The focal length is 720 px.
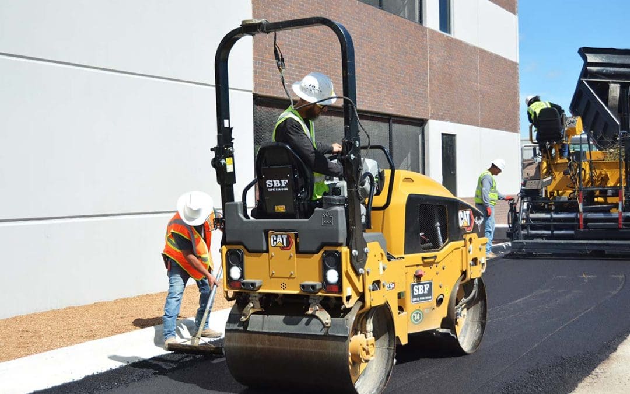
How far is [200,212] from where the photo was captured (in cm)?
655

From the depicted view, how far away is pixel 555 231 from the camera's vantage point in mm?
13242

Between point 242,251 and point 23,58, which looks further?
point 23,58

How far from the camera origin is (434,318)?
5918mm

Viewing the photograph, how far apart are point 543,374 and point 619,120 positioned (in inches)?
366

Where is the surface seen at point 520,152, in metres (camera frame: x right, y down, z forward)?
(6.47, -1.42, 22.81)

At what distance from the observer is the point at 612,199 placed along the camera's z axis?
13422 millimetres

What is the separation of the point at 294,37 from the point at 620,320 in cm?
750

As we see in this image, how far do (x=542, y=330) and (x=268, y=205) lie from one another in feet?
12.0

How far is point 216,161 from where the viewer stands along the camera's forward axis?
557 cm

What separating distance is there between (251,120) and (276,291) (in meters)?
6.92

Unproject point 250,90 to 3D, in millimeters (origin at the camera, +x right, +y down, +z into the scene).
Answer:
(-1039, -1712, 11656)

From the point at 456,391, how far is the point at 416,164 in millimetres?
12264

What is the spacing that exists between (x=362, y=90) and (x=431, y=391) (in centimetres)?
1024

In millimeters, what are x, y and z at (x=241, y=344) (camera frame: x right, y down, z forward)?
(-518, 1044, 5113)

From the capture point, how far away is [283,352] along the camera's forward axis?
4.96 metres

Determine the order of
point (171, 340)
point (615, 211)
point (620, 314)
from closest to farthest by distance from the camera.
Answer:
1. point (171, 340)
2. point (620, 314)
3. point (615, 211)

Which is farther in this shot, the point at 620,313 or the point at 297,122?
the point at 620,313

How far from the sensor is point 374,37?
15.3 m

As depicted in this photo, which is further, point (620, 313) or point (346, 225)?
point (620, 313)

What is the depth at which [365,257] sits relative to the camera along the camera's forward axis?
4.86m

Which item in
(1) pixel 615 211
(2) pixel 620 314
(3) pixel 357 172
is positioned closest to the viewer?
(3) pixel 357 172

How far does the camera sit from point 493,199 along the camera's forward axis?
13844 mm
